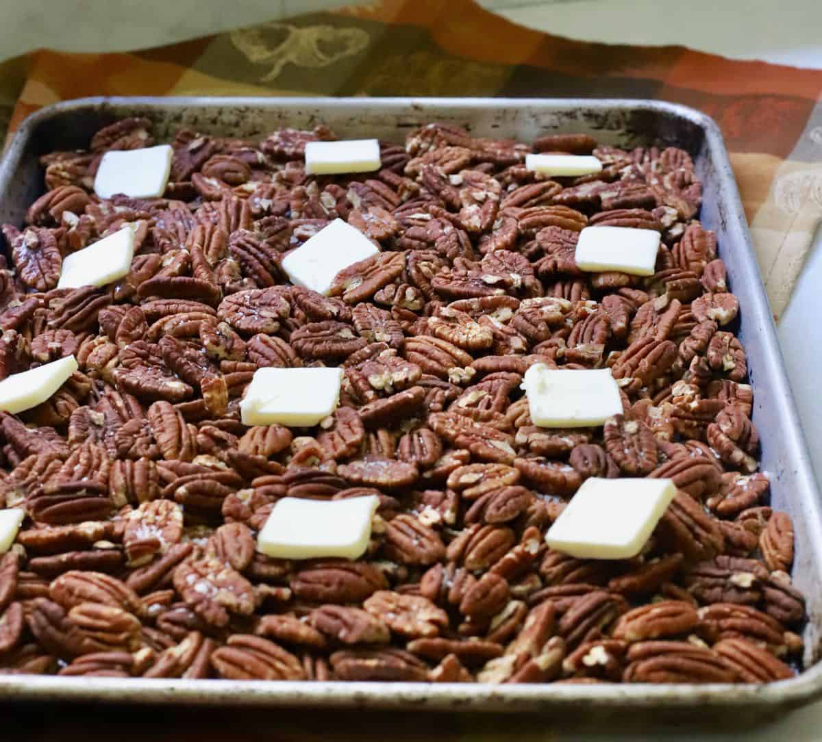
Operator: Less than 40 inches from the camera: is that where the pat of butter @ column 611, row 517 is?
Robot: Yes.
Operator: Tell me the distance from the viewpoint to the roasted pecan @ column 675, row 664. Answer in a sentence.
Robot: I'd say 16.8 inches.
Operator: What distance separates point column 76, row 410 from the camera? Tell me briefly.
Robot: 20.4 inches, roughly.
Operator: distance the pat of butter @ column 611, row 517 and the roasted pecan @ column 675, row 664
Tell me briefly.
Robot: Best guess: 2.0 inches.
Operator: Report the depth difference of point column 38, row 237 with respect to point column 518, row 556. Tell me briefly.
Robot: By about 5.6 inches.
